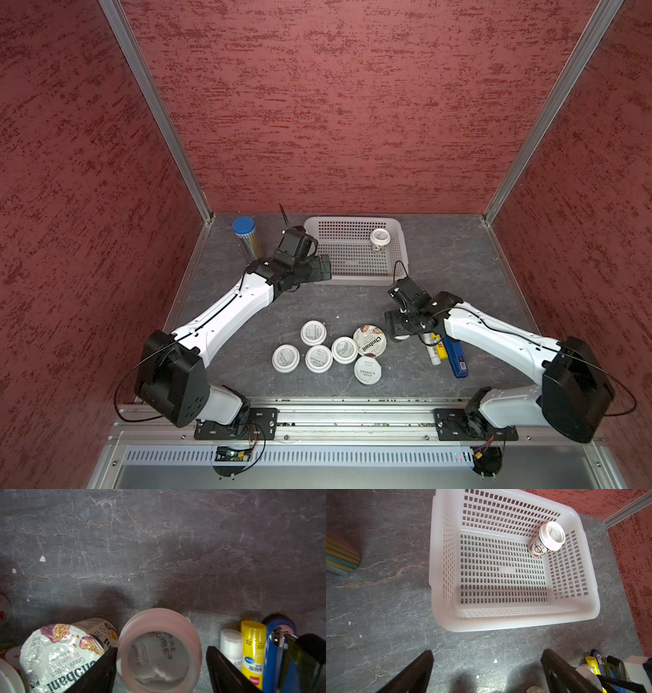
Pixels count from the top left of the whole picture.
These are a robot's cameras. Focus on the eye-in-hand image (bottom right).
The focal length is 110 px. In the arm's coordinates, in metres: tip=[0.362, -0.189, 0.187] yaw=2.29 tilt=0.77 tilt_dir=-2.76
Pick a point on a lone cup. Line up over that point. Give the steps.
Lone cup: at (550, 536)
Spot straight below the gripper: (463, 633)
Error right in the image: about 0.186 m
Error up in the image: about 0.209 m
Image right, in the arm's axes = (cos(yaw), sin(yaw)) = (cos(2.29), sin(2.29)) = (-0.659, 0.752)
Image up, in the arm's axes = (-sin(yaw), cos(yaw)) = (-0.752, -0.659)
Move = error right * image right + error up * image up = 0.186 * (-0.659, 0.752) + 0.209 * (-0.752, -0.659) = (-0.280, 0.002) m
Target = tip + move = (0.362, -0.189) + (-0.280, 0.002) = (0.082, -0.187) m
Distance to move = sqrt((-0.280)^2 + 0.002^2) = 0.280 m
Lined up before moving (within 0.02 m)? 0.280 >= 0.02, so no
